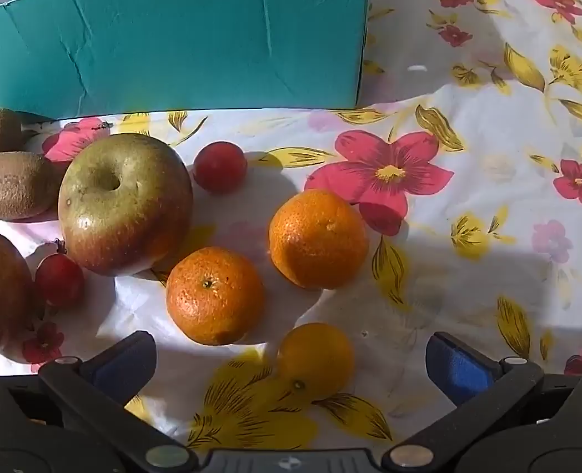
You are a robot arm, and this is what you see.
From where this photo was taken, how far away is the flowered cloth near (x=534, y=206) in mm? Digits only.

221

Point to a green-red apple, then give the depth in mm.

(x=126, y=204), 165 mm

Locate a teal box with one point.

(x=173, y=45)

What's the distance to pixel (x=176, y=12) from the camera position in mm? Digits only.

192

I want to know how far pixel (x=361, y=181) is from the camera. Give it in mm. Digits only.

231

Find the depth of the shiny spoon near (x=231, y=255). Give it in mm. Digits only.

Not in this picture.

